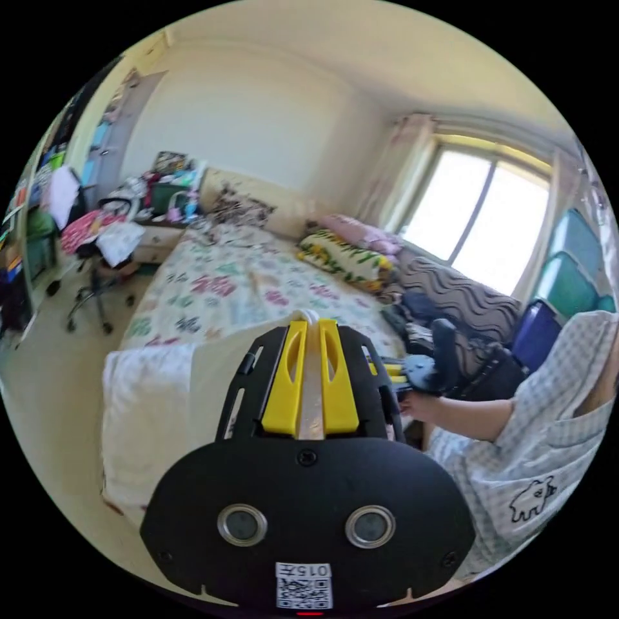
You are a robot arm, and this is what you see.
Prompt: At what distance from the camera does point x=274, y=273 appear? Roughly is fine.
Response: Approximately 1.3 m.

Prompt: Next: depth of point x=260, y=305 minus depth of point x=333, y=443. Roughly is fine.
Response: That's about 0.8 m.

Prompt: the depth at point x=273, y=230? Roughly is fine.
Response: Maybe 2.3 m.

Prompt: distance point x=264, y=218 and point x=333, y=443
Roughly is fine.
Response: Around 2.4 m, point to point.

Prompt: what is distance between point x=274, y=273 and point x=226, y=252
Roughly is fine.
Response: About 0.4 m apart.

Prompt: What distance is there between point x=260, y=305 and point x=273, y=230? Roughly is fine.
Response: 1.8 m or so.

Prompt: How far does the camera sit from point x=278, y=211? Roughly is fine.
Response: The camera is 2.2 m from point x=278, y=211.

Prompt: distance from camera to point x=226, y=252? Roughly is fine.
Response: The camera is 1.3 m from point x=226, y=252.

